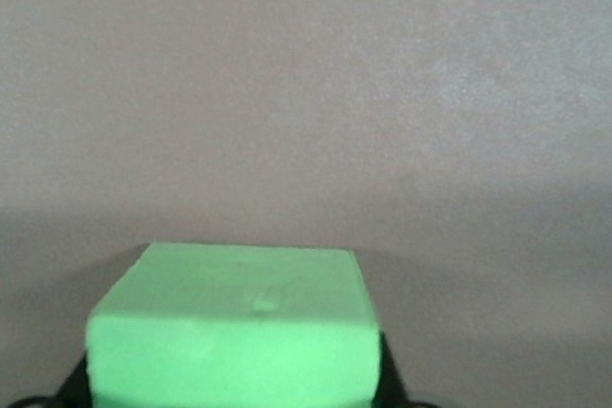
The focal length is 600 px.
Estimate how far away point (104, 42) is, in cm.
17.9
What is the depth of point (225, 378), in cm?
11.9
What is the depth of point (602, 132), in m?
0.19
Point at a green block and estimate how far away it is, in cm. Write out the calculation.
Pixel: (236, 355)
Opposite edges: (91, 377), (377, 377)
Apparent span = 377 − 91 = 286 px
True span ≈ 5.8 cm
Distance = focal length × true span ÷ apparent span = 600 × 5.8 ÷ 286 = 12.2 cm
